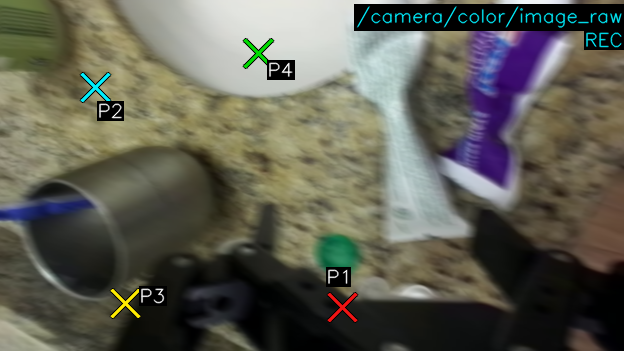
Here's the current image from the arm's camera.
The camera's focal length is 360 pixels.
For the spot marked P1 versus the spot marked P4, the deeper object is the spot marked P4.
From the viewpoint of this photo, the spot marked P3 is 14.4 in away.
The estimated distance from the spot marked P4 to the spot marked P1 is 9.1 in.
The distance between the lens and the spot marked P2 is 12.7 in.
